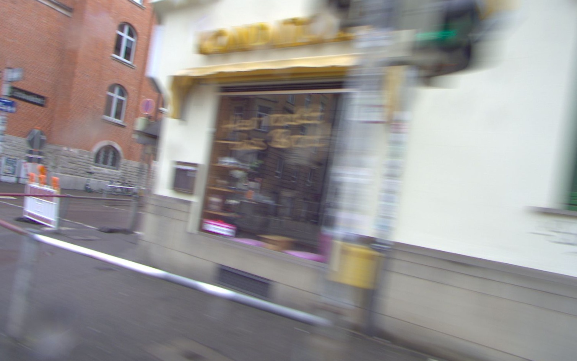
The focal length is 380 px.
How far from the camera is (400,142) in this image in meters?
4.22

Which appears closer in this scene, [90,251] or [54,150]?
[90,251]

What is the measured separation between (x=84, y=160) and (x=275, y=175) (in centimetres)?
1923

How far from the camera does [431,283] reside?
3838 millimetres

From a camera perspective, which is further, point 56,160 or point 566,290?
point 56,160

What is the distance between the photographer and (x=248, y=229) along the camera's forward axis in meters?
9.15

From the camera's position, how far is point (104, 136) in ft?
86.2

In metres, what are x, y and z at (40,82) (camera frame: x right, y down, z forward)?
(-15.87, -6.01, 24.10)

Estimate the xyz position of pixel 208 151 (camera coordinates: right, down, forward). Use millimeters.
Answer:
(-1225, -421, 5763)

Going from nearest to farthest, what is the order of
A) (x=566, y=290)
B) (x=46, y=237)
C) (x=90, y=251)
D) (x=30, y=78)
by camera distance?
1. (x=566, y=290)
2. (x=90, y=251)
3. (x=46, y=237)
4. (x=30, y=78)

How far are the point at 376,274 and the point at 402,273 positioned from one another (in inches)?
10.5

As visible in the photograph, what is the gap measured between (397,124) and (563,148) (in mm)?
1506

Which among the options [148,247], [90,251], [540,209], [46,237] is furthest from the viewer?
[46,237]

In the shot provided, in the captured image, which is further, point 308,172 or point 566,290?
point 308,172

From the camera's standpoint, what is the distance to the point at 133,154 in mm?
28151

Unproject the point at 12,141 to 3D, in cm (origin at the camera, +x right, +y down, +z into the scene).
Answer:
(-1692, -230, 2282)

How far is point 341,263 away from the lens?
437cm

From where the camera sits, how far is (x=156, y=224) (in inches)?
241

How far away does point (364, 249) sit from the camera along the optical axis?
1854mm

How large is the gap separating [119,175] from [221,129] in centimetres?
2422

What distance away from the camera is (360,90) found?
193cm

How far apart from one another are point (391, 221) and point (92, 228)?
32.5ft

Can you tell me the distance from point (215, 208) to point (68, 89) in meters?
23.7
